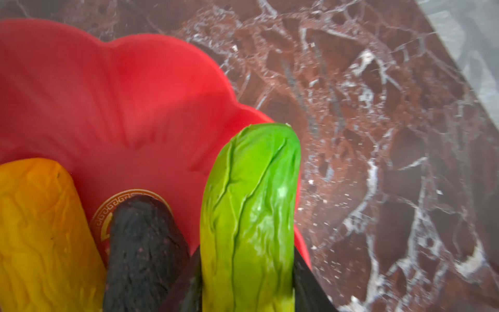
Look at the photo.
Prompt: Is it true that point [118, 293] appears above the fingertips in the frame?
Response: No.

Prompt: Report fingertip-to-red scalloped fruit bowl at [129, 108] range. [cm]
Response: Around 13.1 centimeters, I'd say.

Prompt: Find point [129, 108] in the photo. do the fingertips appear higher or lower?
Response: In the photo, the fingertips appear lower than point [129, 108].

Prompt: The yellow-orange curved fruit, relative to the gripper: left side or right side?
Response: My answer: left.

